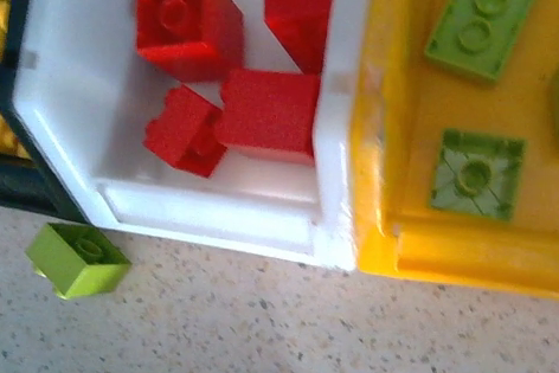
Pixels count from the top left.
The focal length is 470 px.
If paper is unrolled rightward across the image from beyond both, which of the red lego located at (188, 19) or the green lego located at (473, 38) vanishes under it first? the red lego
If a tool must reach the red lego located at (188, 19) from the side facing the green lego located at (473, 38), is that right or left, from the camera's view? right
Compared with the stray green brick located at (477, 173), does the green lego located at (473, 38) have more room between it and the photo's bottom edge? yes
